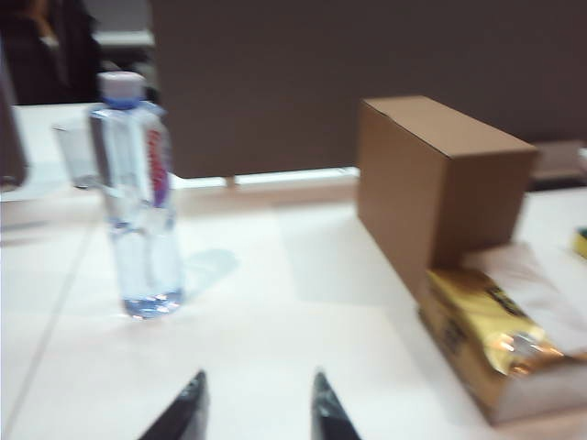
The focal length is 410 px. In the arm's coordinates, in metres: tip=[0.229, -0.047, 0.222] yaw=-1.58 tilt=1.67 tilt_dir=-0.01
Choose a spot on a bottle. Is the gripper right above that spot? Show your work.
Bottle: pixel (139, 198)
Going straight down, the gripper lands: below the image
Error right in the image ≈ -0.138 m
Error up in the image ≈ 0.272 m
Image right, in the arm's axes = (cos(yaw), sin(yaw)) = (cos(-1.58), sin(-1.58)) = (-0.009, -1.000)
Image up, in the arm's axes = (-sin(yaw), cos(yaw)) = (1.000, -0.009)
Move = error right × image right + error up × image up = -0.138 × (-0.009, -1.000) + 0.272 × (1.000, -0.009) = (0.273, 0.136) m
Goal = tip + move = (0.229, -0.047) + (0.273, 0.136) = (0.502, 0.089) m
Length of the move = √(0.273² + 0.136²) = 0.305 m
Lined up (within 0.02 m)? 0.305 ≥ 0.02, so no
